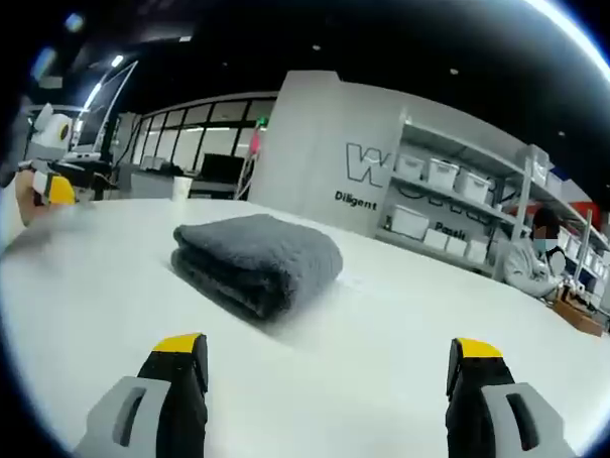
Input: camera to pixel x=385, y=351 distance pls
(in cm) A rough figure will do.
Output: 17 cm.
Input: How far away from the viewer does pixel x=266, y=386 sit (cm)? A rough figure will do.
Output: 11 cm.
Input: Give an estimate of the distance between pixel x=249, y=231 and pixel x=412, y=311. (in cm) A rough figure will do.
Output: 26 cm.
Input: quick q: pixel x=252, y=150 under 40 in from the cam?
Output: Nope.
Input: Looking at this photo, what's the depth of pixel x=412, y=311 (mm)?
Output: 275 mm.
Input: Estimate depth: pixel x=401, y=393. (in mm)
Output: 118 mm.
